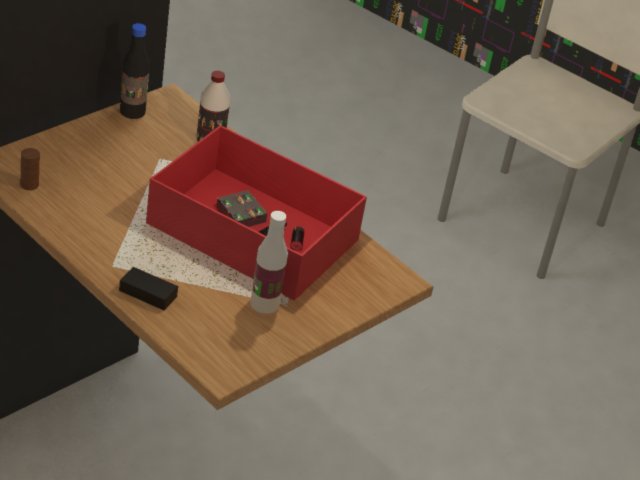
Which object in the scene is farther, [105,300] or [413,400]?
[413,400]

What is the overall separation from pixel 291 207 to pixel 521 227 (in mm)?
1779

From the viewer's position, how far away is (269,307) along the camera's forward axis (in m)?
3.212

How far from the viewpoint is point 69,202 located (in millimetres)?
3409

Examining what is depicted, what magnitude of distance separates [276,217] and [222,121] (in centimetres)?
54.6

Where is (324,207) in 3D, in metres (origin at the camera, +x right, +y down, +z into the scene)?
(0.010, -0.071, 3.446)

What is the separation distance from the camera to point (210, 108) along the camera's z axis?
3.543 meters

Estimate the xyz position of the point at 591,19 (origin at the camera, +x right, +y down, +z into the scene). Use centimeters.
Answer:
(83.3, -67.6, 487.0)

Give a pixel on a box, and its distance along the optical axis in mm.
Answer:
(148, 288), 3185 mm

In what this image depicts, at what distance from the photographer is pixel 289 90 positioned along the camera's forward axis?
5552 mm

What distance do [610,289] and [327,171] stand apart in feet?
3.267

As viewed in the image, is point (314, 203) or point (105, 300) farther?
point (314, 203)

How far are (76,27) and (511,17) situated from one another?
2.441m

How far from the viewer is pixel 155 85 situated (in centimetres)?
385.7

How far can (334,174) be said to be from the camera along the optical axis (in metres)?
5.208

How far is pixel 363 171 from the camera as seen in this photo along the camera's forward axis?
5.243 m

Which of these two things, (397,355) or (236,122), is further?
(236,122)

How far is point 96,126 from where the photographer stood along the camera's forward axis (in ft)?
11.925
